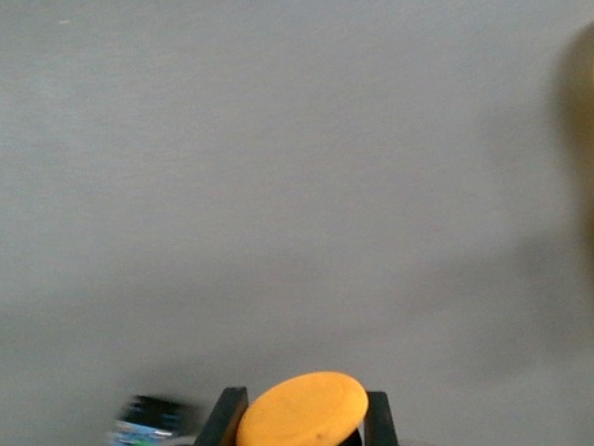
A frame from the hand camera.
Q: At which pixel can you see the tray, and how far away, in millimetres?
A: no tray in this image
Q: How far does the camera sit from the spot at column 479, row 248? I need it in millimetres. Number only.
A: 297
